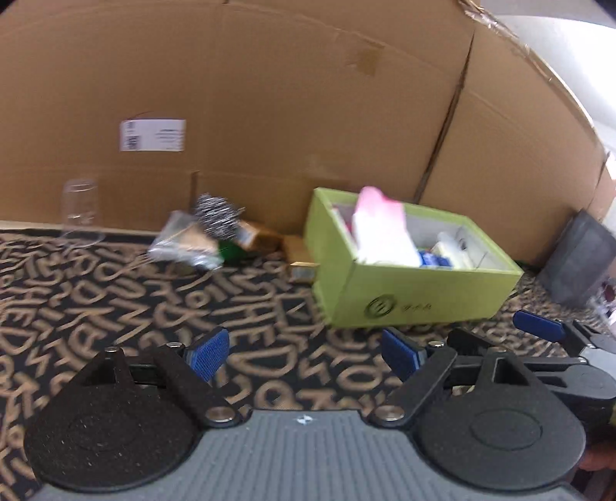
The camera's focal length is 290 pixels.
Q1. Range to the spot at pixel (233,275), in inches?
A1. 12.6 inches

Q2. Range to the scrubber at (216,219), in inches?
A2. 12.0 inches

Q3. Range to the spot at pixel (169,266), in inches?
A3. 11.9 inches

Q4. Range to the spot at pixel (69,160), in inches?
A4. 10.2 inches

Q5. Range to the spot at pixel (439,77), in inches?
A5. 12.2 inches

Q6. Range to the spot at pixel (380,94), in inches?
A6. 12.4 inches

